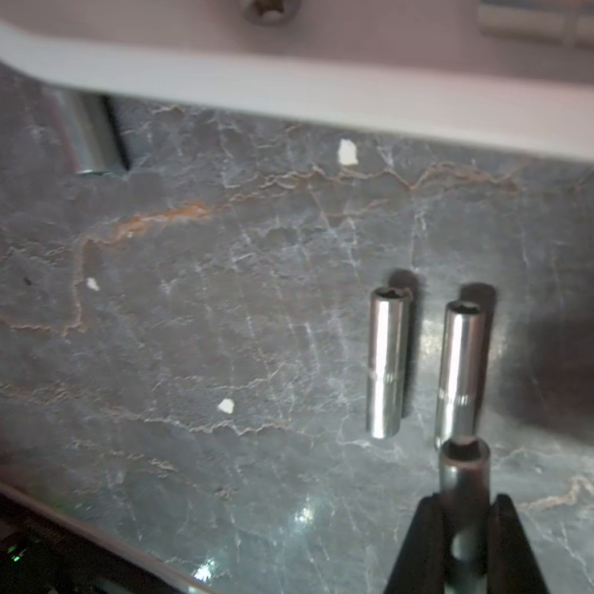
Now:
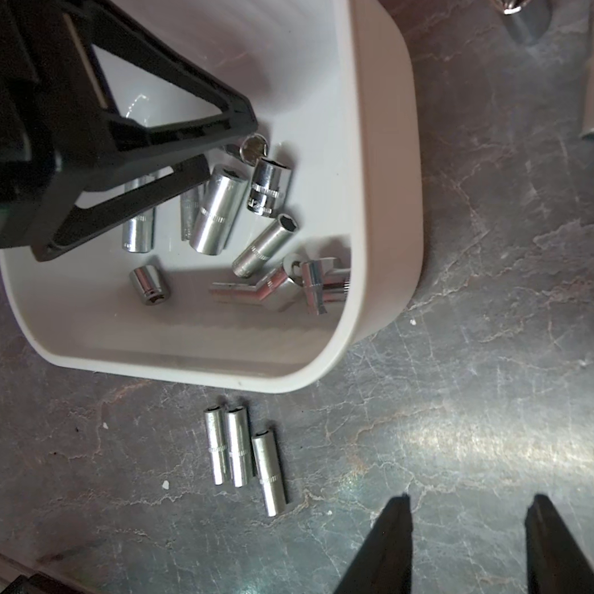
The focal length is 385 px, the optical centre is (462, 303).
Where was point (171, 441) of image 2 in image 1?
[249, 335]
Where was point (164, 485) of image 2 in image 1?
[224, 406]
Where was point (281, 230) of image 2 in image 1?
out of view
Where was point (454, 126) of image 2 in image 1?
out of view
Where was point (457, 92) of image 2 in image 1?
out of view
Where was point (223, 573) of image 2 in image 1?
[334, 554]
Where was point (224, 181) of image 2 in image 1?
out of view
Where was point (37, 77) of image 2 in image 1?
out of view
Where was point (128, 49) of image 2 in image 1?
moved
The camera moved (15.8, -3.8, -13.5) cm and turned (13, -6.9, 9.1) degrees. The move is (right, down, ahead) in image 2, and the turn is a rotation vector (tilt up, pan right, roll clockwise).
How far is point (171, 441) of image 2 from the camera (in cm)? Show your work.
Match in image 1: (249, 335)
Lens distortion: small, but non-square pixels can throw off triangulation
Depth ≈ 28.8 cm
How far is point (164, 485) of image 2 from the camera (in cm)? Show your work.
Match in image 1: (224, 406)
Lens distortion: small, but non-square pixels can throw off triangulation
Depth ≈ 29.8 cm
